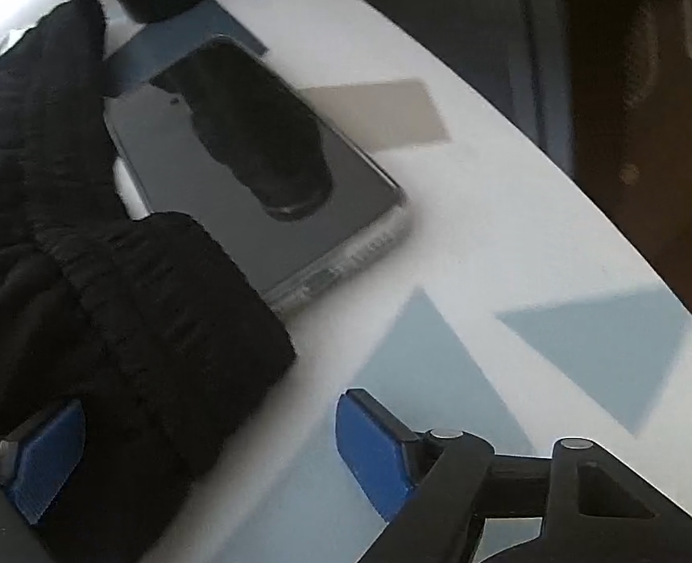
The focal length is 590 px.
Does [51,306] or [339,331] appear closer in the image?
[51,306]

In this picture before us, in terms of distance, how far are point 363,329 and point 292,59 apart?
14.5 centimetres

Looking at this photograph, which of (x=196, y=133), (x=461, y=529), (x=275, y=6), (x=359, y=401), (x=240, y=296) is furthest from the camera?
(x=275, y=6)

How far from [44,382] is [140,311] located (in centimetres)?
3.0

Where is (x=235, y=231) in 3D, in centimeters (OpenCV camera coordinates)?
(-3.6, -1.6, 19.4)

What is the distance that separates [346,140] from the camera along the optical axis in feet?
0.673

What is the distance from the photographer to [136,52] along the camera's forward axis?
313 millimetres

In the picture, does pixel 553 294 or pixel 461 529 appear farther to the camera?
pixel 553 294

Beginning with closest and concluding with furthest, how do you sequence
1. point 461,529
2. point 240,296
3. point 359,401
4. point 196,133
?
point 461,529 → point 359,401 → point 240,296 → point 196,133

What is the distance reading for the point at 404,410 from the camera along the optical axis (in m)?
0.156

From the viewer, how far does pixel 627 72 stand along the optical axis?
0.709ft

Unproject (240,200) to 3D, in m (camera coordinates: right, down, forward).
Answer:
(-0.035, -0.027, 0.201)

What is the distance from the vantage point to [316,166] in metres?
0.202

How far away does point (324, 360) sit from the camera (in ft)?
0.562

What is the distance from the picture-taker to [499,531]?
118mm

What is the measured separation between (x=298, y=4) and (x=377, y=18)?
54 millimetres

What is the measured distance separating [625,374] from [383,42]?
0.565 feet

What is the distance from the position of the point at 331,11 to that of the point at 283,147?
107mm

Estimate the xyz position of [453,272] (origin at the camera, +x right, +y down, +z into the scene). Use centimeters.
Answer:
(3.2, -0.3, 17.5)

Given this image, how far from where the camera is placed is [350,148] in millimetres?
203

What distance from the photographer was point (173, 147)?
0.225 m

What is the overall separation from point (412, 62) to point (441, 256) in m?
0.098
